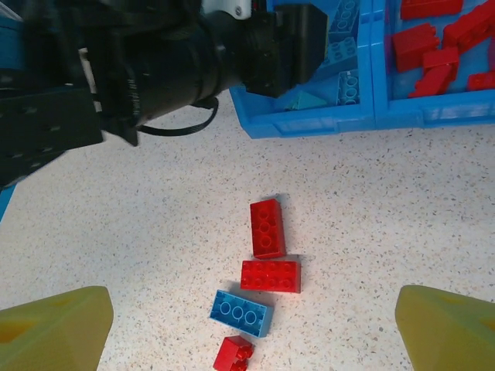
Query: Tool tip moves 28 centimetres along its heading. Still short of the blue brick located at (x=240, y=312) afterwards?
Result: no
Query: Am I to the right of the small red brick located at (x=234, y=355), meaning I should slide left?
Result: yes
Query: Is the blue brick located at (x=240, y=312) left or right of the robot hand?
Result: Confirmed: left.
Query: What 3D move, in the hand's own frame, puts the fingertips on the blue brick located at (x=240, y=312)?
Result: Measured from the fingertips in the gripper frame, the blue brick located at (x=240, y=312) lies 1.0 centimetres left, 19.0 centimetres down and 16.3 centimetres forward.
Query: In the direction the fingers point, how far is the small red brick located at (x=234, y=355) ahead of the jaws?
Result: 12.6 centimetres forward.
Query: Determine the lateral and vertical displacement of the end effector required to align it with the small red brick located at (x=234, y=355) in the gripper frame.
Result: Move the gripper 1.6 centimetres left and 20.9 centimetres down.
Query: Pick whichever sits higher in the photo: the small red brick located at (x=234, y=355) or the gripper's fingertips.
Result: The gripper's fingertips are higher in the photo.
